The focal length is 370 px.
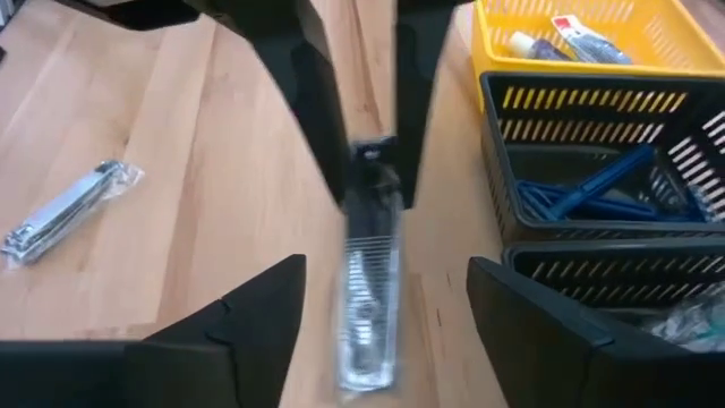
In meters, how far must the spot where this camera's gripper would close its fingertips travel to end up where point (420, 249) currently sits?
0.111

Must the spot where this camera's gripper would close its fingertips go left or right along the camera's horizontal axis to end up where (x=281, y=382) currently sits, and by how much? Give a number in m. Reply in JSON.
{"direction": "left", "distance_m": 0.029}

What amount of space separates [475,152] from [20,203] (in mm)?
300

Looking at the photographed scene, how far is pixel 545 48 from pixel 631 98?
8.7 cm

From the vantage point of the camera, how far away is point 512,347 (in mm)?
81

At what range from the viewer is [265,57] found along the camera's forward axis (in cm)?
10.4

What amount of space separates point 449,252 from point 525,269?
56 millimetres

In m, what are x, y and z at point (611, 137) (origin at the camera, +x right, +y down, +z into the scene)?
(0.176, -0.048, 0.255)

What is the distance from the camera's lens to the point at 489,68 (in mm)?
231

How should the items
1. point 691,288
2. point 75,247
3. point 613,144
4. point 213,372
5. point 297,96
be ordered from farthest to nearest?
point 613,144 > point 75,247 > point 691,288 > point 297,96 > point 213,372

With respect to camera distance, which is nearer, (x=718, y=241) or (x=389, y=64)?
(x=718, y=241)

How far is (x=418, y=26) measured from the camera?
3.85 inches

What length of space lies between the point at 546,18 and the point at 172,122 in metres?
0.312

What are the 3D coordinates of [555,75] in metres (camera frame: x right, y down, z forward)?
(0.121, -0.081, 0.225)

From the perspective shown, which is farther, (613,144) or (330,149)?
(613,144)

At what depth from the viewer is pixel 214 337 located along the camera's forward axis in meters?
0.061

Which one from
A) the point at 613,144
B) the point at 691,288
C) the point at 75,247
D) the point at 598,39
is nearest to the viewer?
the point at 691,288

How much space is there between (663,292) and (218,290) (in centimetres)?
23.1

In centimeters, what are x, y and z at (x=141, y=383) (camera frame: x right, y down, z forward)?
(-2.3, 1.9, 3.9)

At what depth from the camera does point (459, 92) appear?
0.977ft

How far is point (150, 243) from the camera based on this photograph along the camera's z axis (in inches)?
8.54

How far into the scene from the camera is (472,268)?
10.3 centimetres

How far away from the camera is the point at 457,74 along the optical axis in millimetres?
310

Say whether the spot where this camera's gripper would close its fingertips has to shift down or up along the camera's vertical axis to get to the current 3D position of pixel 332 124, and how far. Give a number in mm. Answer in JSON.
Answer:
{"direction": "up", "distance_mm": 43}

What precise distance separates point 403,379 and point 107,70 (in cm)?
33.3

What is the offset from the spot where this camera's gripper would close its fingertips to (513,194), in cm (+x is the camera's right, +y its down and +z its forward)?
(6.2, -2.4, 6.5)

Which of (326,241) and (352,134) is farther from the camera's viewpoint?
(352,134)
